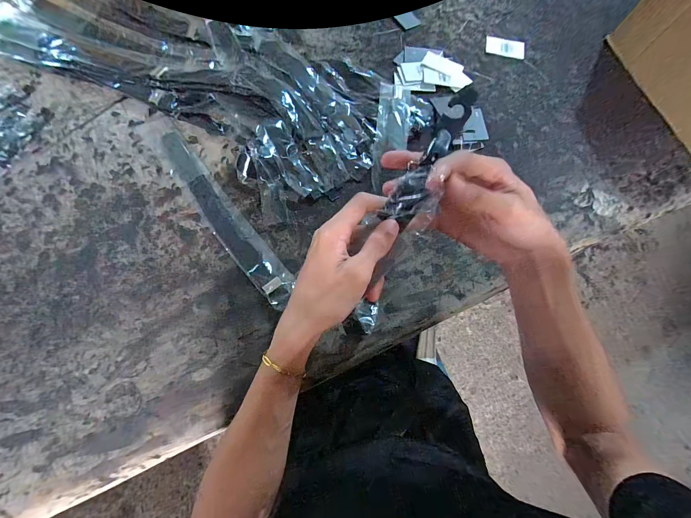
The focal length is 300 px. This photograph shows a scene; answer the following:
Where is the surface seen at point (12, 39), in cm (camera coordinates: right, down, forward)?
(-57.1, -37.5, 51.5)

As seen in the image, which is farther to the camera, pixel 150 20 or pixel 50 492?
pixel 150 20

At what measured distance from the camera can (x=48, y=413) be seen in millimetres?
372

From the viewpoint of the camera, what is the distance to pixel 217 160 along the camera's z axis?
1.586 ft

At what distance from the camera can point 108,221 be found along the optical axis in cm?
45.1

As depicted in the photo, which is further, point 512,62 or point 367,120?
point 512,62

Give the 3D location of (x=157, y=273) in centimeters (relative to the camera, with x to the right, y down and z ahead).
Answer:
(-26.8, 2.1, 42.9)

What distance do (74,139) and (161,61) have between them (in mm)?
191

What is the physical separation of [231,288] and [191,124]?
0.942ft

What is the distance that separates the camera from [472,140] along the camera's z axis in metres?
0.49

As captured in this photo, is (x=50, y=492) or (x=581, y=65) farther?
(x=581, y=65)

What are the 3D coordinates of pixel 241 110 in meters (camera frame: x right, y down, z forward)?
(-0.161, -0.231, 0.467)

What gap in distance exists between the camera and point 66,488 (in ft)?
1.16

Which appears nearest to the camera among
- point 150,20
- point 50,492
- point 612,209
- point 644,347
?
point 50,492

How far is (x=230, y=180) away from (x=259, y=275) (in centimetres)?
16.8

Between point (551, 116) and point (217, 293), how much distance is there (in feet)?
2.01

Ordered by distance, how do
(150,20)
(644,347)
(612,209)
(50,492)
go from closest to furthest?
(50,492) < (612,209) < (150,20) < (644,347)

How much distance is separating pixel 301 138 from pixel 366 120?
0.347ft

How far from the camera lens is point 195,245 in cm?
44.1

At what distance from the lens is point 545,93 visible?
527mm

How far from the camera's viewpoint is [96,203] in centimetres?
45.9

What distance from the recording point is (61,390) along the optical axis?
0.38 m

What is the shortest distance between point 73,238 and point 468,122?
0.64m
